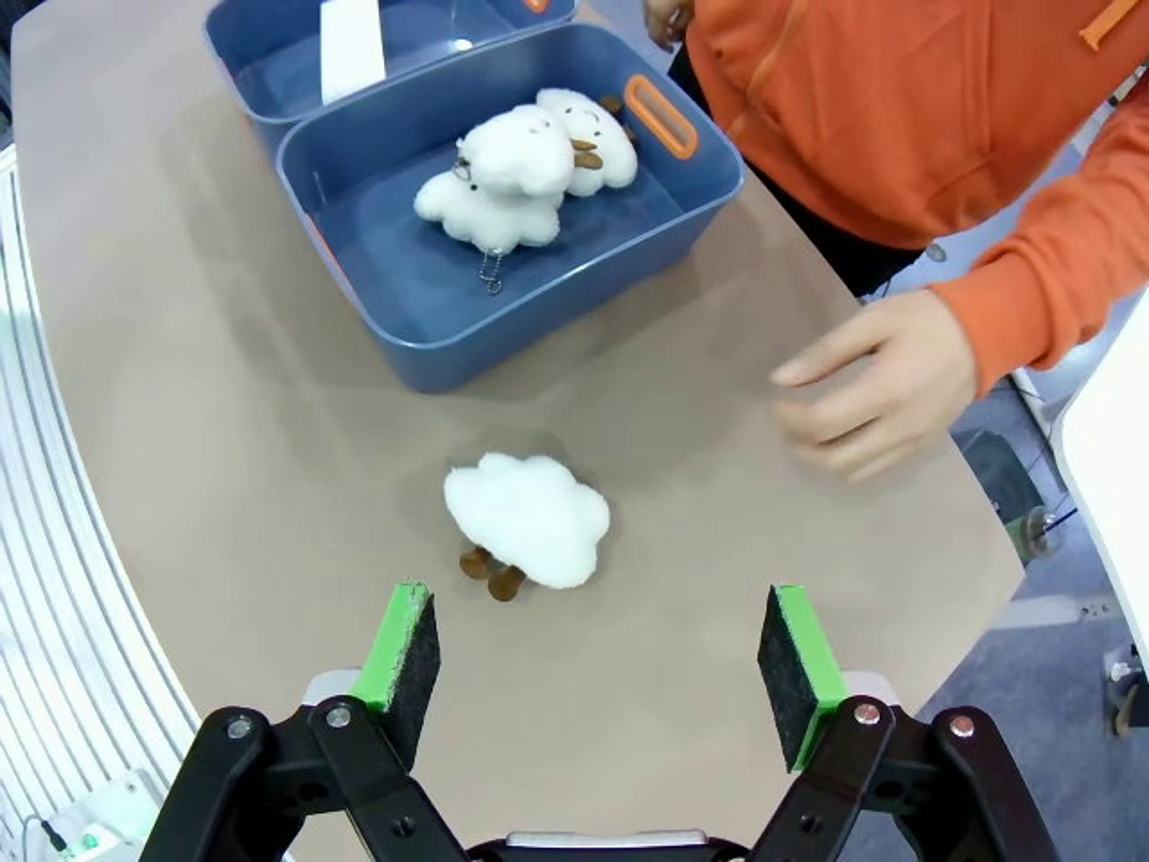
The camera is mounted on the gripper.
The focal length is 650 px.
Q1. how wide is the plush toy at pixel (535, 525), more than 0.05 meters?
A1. yes

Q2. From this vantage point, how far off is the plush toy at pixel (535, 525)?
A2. 38.0 centimeters

